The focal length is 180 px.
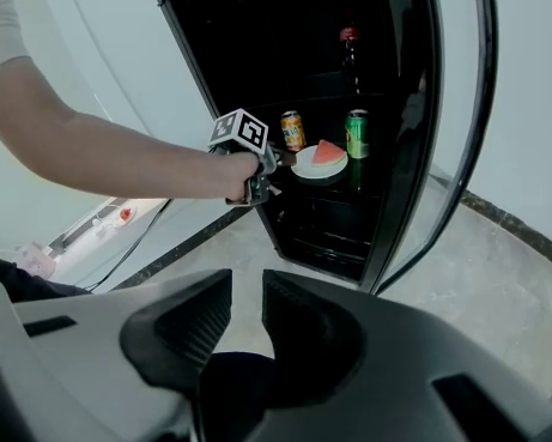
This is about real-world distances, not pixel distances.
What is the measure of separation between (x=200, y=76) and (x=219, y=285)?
0.375 metres

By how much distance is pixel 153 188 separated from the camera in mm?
192

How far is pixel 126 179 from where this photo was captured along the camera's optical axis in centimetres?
16.1

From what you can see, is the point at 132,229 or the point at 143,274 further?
the point at 143,274

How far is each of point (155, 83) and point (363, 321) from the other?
81.8cm

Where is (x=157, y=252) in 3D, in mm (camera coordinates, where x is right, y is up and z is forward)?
(-657, -199, 903)

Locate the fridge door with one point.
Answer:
(446, 119)

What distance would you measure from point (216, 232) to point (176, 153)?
90.4 cm

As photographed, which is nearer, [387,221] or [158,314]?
[158,314]

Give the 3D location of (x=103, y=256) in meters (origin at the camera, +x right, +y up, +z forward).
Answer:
(-0.885, -0.234, 0.716)

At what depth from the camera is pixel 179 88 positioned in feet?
1.698

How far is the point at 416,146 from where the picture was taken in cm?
18.0

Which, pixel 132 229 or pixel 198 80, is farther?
pixel 132 229

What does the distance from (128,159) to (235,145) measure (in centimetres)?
16.5

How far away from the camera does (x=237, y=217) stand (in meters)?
1.081

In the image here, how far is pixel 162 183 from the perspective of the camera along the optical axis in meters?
0.195

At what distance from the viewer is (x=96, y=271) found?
73.2cm

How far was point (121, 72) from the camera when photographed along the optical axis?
36.2 centimetres
